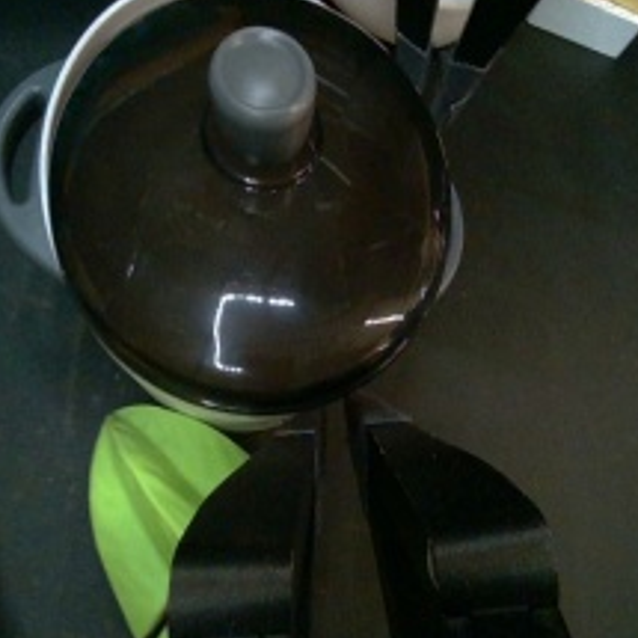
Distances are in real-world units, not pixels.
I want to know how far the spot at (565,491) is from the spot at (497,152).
133 mm
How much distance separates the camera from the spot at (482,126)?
251 mm
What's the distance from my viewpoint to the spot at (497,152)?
249 mm
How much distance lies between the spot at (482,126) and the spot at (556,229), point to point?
58 mm
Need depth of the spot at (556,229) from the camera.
245 mm
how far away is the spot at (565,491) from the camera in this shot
205 mm
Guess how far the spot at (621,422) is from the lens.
223 mm
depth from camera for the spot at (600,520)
206 mm
